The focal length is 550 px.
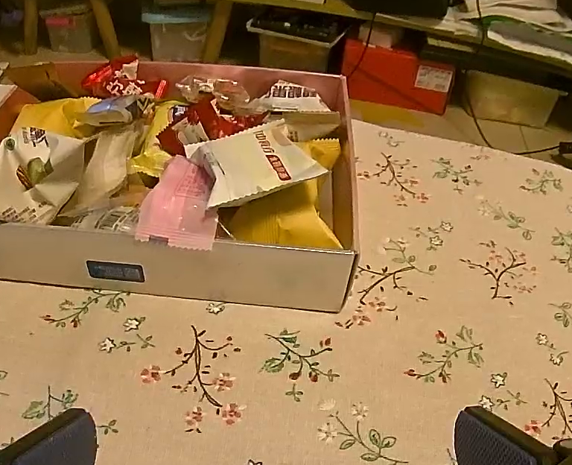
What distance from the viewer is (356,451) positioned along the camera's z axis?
24.4cm

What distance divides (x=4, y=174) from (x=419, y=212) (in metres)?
0.266

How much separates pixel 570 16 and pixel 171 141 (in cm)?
99.6

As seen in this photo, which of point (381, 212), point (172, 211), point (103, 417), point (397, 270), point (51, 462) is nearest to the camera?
point (51, 462)

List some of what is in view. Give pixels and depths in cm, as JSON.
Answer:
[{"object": "snack box", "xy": [204, 273], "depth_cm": 28.4}]

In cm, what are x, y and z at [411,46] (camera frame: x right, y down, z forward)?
(25.1, -37.7, 105.4)

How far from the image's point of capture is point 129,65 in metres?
0.406

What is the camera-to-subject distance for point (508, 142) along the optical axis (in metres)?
1.066

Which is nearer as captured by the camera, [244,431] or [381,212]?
[244,431]

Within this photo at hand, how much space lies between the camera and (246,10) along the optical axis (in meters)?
1.091

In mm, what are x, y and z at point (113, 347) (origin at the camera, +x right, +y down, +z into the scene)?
(-88, 58, 270)

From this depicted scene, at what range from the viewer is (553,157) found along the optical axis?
3.456 ft

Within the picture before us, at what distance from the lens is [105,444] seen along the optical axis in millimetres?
231

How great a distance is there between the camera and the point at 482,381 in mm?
280

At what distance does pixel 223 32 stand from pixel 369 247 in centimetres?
88.7

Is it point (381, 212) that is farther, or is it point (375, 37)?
point (375, 37)

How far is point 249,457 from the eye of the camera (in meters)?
0.236

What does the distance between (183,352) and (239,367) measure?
30 millimetres
